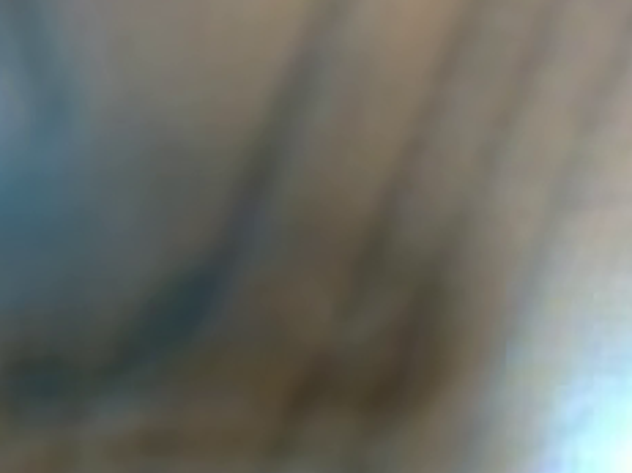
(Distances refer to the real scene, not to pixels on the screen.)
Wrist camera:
Q1. Please give distance of point (452, 419) from point (545, 94).
A1. The straight-line distance between point (452, 419) and point (545, 94) is 6.0 centimetres.

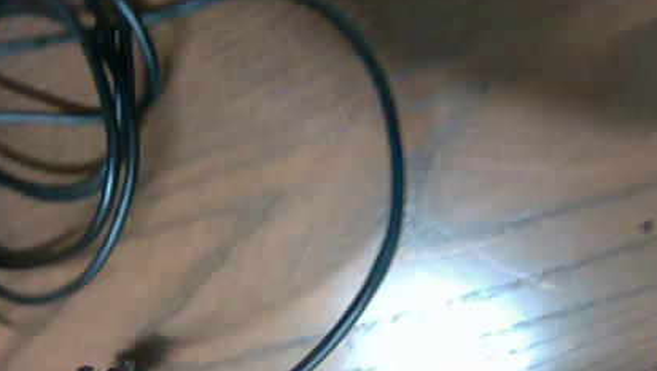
Q2. Please give distance of point (423, 193) from point (258, 354).
A2. The straight-line distance between point (423, 193) and point (258, 354) is 10.2 centimetres.

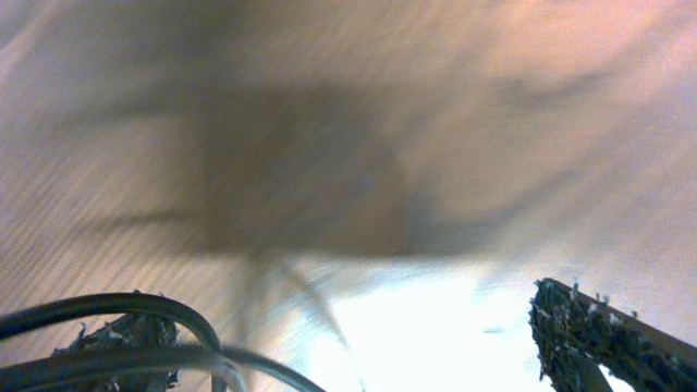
Q3. Please give distance of point (639, 286) from point (261, 260).
A3. The straight-line distance between point (639, 286) and point (261, 260) is 16.6 centimetres.

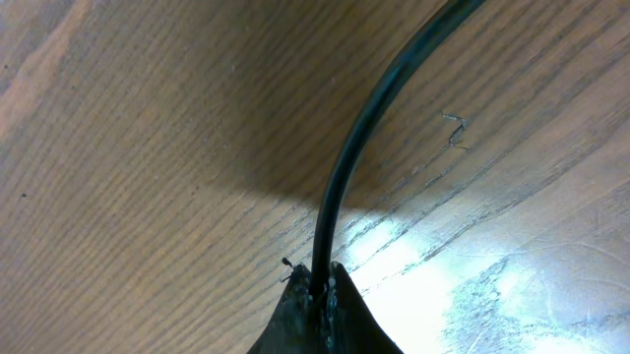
Q4. Please give distance of point (446, 181) from point (225, 191).
A4. The straight-line distance between point (446, 181) and point (225, 191) is 9.0 centimetres.

